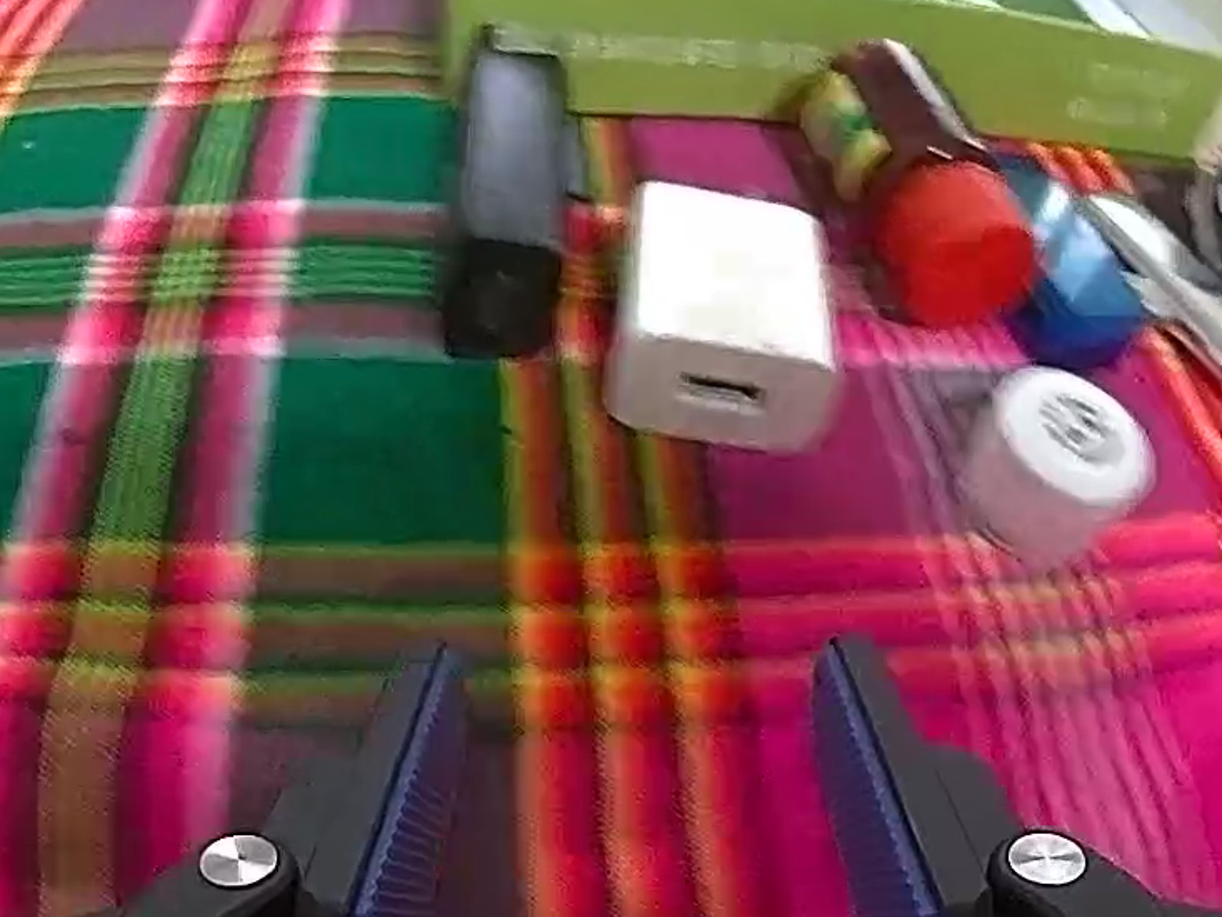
- What's the depth of the red cap in this frame?
- 174 mm
- For a two-finger grasp, how wide is the black rectangular case?
- 17 mm
- For the white cube-shaped USB charger, is its width over 48 mm? (Y/N)
- N
